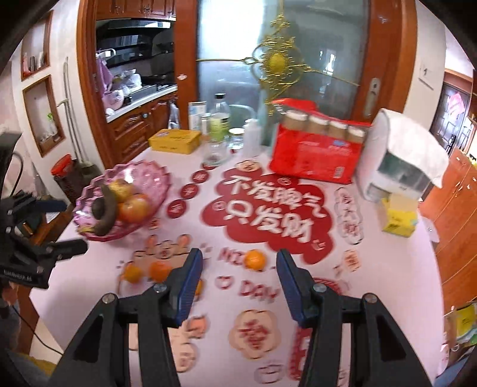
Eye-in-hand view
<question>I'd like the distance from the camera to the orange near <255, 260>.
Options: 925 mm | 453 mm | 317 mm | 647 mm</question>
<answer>317 mm</answer>
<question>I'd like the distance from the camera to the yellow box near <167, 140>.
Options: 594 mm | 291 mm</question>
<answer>594 mm</answer>
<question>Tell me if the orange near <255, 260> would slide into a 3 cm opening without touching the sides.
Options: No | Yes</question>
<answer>No</answer>
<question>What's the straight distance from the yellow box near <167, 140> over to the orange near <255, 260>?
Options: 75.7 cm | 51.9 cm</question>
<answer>51.9 cm</answer>
